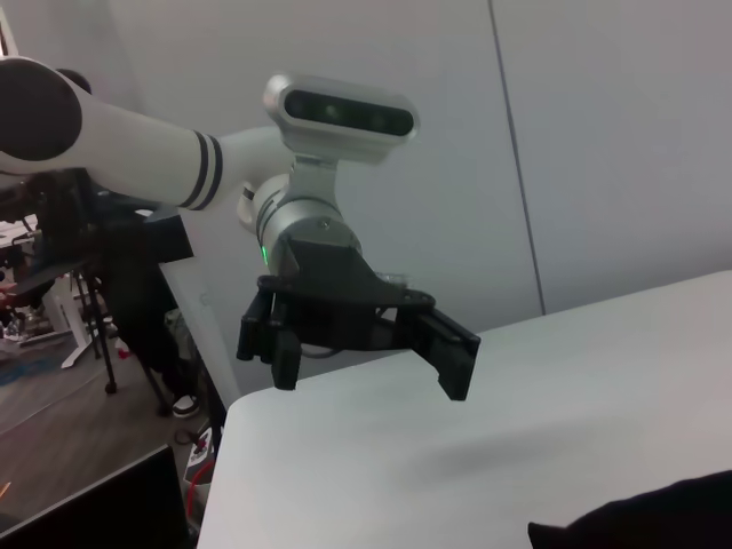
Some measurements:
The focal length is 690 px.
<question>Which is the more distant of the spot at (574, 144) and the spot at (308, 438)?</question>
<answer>the spot at (574, 144)</answer>
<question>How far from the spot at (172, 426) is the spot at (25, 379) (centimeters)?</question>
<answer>126.0 cm</answer>
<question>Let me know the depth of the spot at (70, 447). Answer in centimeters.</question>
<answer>244.9 cm</answer>
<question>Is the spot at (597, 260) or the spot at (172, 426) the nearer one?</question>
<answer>the spot at (597, 260)</answer>
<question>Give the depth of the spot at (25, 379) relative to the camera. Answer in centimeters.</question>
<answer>327.5 cm</answer>
